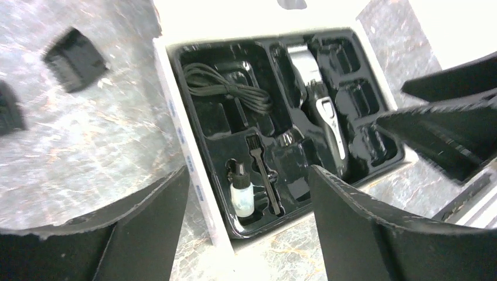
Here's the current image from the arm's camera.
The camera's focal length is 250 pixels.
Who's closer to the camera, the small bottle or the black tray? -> The small bottle
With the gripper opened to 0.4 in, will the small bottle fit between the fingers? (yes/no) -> No
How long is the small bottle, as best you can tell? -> 2.0 in
